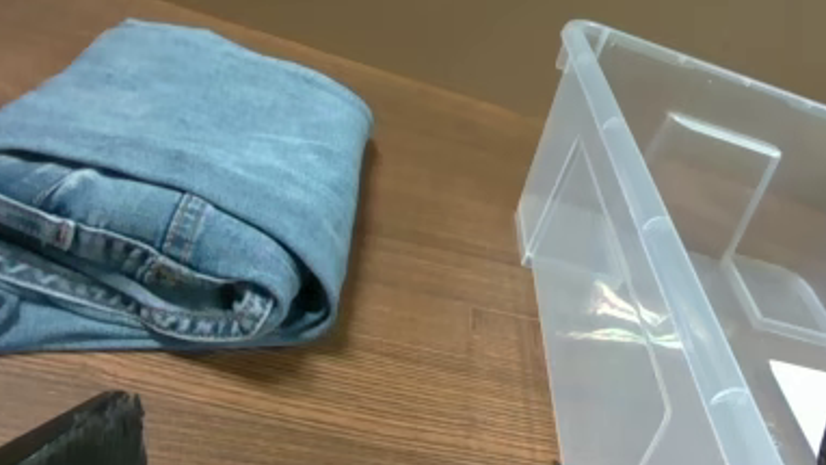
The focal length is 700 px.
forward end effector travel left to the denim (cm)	17
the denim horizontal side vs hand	left
